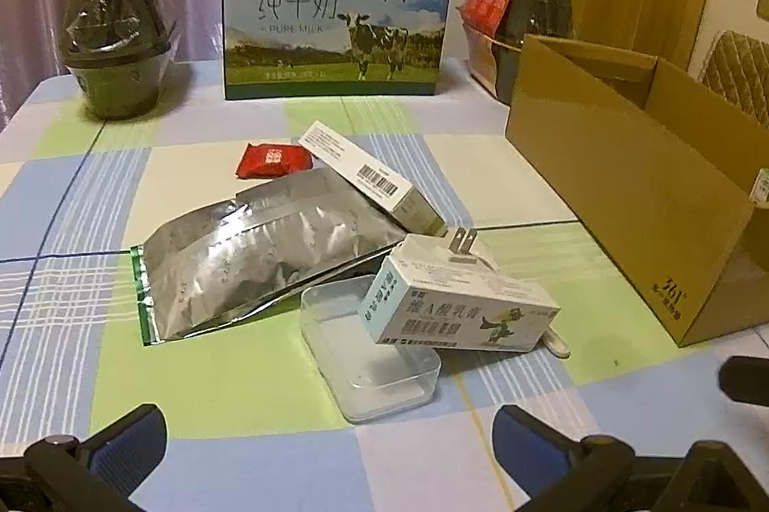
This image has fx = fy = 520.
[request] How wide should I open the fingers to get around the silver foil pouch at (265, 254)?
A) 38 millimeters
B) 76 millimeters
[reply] B
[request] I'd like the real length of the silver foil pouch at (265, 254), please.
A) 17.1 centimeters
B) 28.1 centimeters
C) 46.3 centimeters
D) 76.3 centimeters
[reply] A
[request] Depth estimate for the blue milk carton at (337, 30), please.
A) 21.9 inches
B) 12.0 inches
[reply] A
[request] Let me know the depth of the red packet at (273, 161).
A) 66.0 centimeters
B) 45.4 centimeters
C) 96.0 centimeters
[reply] B
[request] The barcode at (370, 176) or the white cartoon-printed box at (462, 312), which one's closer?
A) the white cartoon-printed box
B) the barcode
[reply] A
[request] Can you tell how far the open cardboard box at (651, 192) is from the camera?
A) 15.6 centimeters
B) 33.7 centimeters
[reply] B
